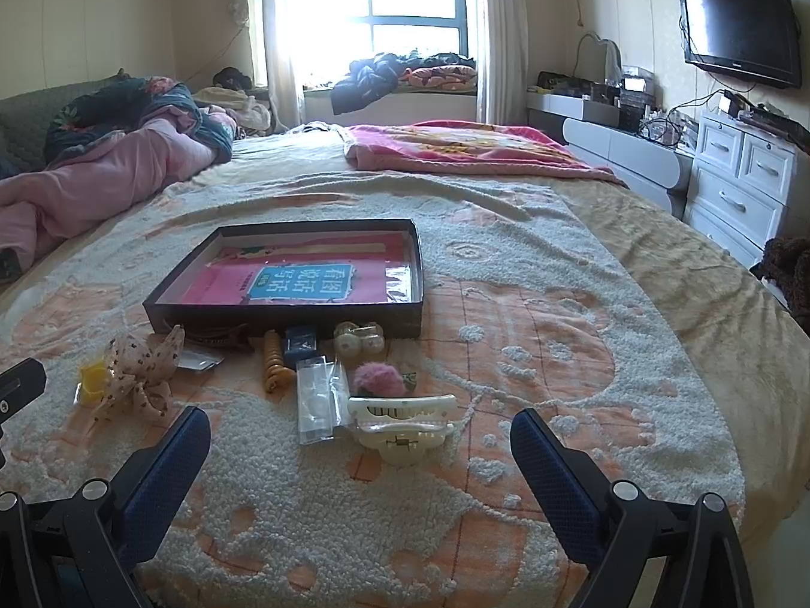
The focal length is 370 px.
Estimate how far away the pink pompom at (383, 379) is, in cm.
27.8
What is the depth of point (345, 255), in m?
0.504
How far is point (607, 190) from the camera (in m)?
0.747
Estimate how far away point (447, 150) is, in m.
1.015
